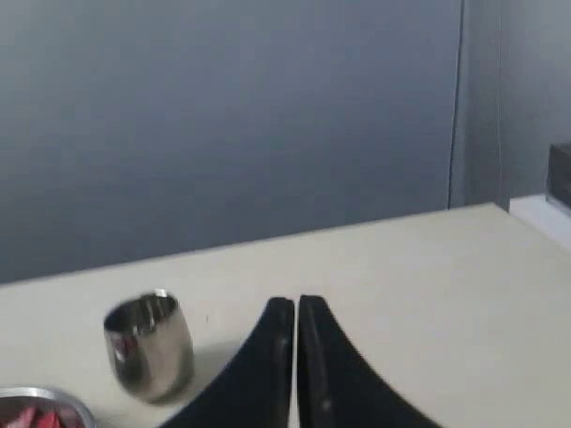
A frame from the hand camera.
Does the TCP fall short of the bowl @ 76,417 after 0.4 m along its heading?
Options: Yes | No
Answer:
No
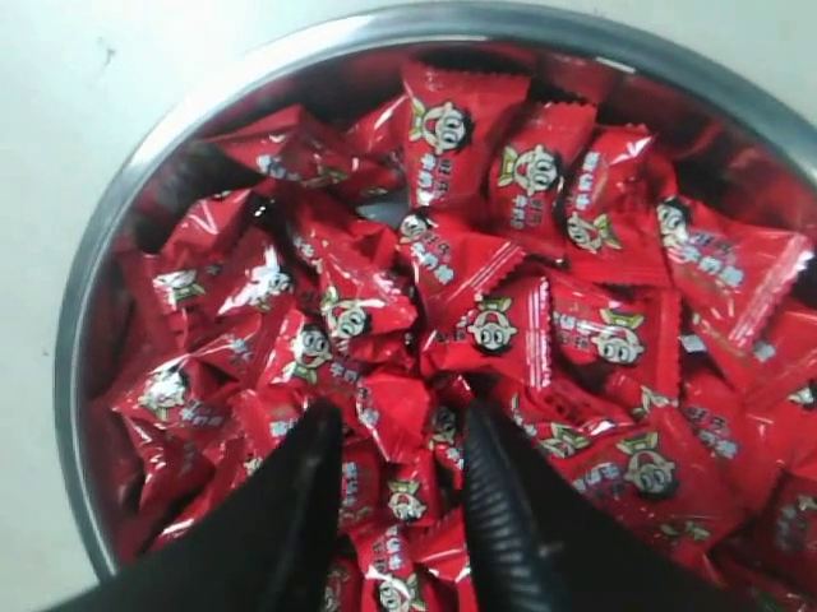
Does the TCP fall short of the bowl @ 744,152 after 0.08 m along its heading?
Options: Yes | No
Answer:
No
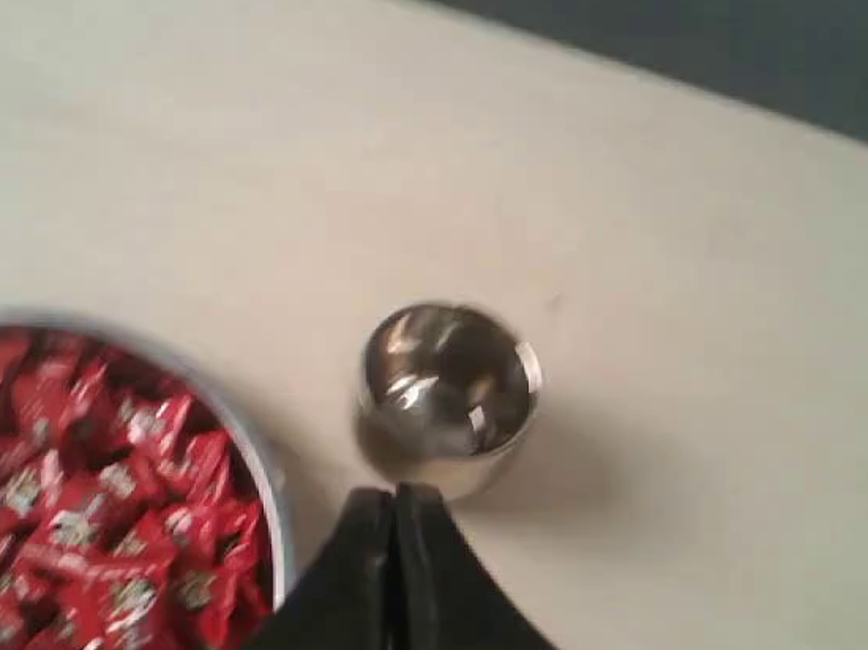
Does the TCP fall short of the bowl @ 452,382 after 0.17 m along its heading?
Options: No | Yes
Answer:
Yes
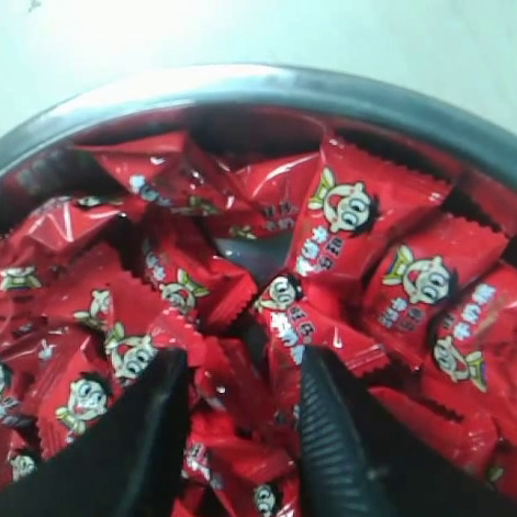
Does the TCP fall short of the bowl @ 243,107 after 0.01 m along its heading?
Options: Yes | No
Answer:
Yes
